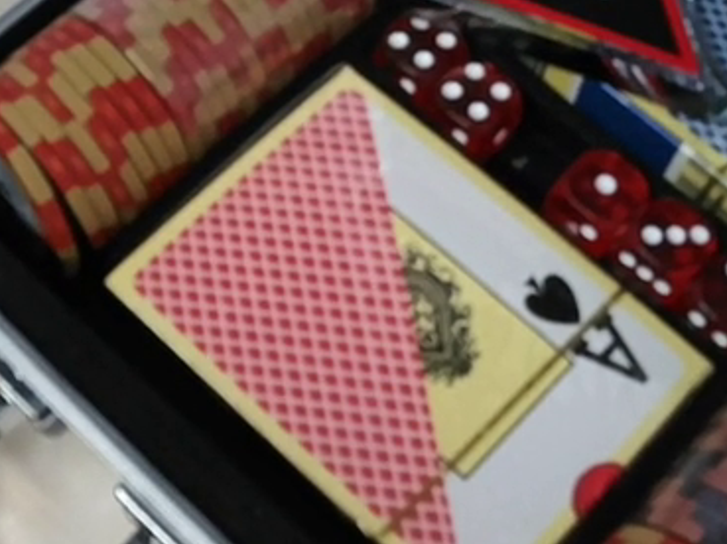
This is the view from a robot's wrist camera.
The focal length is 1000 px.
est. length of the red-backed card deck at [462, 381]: 90 mm.
